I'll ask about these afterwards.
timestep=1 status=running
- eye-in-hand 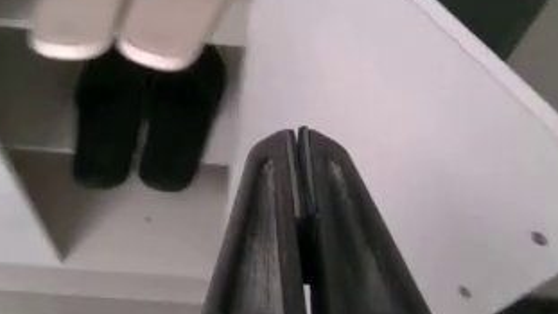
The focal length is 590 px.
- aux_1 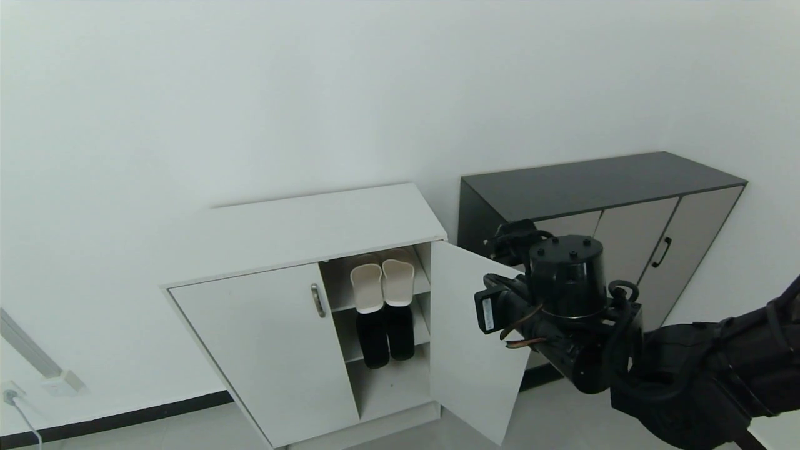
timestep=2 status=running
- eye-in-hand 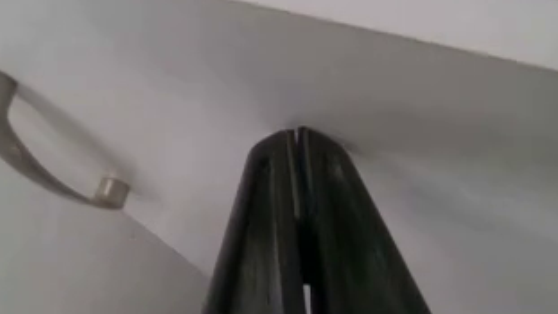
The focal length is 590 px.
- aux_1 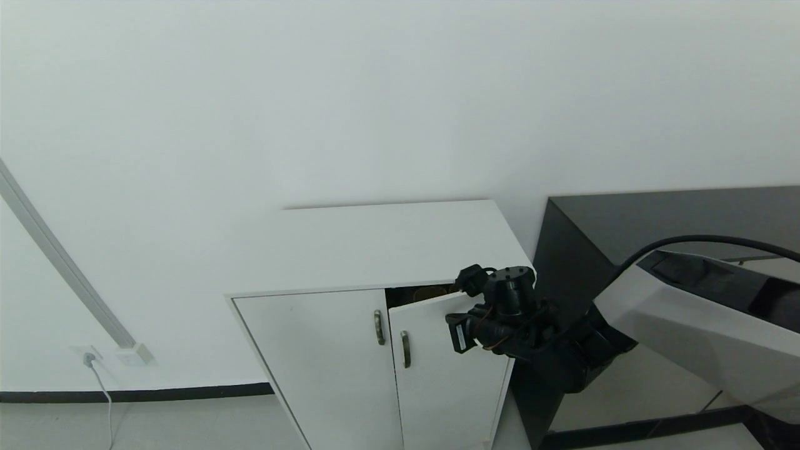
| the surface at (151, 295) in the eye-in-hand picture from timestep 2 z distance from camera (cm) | 93 |
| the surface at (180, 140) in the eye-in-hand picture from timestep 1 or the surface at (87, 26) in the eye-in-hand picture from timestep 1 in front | surface at (87, 26) in the eye-in-hand picture from timestep 1 |
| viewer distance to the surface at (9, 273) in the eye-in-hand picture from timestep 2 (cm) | 97 |
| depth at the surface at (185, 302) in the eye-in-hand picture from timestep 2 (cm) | 92 |
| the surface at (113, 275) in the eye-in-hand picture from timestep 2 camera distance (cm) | 95 |
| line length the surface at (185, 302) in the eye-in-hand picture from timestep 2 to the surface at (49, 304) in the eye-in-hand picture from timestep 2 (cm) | 24 |
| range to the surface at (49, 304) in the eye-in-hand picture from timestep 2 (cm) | 95 |
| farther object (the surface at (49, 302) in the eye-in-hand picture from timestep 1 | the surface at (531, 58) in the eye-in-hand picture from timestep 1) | surface at (49, 302) in the eye-in-hand picture from timestep 1 |
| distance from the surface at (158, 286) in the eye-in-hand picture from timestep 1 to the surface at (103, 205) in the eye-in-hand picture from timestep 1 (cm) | 18 |
